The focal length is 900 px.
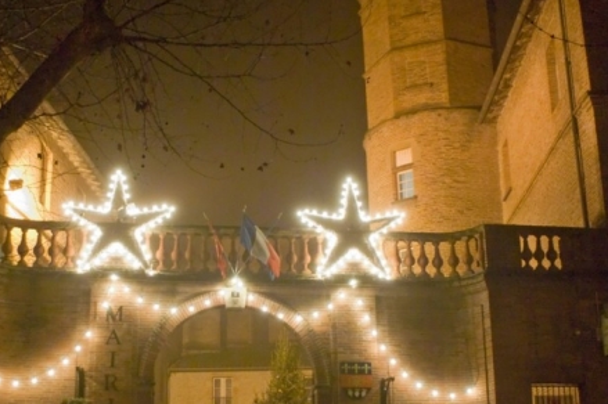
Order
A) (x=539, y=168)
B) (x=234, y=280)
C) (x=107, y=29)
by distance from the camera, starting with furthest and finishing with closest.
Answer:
(x=539, y=168)
(x=234, y=280)
(x=107, y=29)

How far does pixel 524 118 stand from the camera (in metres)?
22.9

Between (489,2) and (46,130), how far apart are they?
44.8ft

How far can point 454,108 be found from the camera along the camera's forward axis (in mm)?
25621

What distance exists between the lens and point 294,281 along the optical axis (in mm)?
17600

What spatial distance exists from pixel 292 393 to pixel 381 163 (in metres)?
11.9

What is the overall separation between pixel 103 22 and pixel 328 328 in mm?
9300

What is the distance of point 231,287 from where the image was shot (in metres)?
17.3

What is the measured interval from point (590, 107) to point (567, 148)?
148 cm

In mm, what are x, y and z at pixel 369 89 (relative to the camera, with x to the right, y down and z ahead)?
(1960, -3415, 27543)

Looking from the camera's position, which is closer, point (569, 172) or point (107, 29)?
point (107, 29)

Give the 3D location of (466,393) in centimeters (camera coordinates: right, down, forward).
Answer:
(310, 368, 1729)

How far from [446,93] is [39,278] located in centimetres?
1348

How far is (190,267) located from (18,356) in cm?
366

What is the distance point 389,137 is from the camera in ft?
86.0

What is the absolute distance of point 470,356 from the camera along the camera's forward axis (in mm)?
17562

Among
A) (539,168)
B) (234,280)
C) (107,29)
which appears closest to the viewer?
(107,29)

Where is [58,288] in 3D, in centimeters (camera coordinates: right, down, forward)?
(-469, 166, 1686)

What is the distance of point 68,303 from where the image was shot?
55.2ft

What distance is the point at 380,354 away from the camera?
17.5 m

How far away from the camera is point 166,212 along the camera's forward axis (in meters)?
17.3

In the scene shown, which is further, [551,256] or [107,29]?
[551,256]
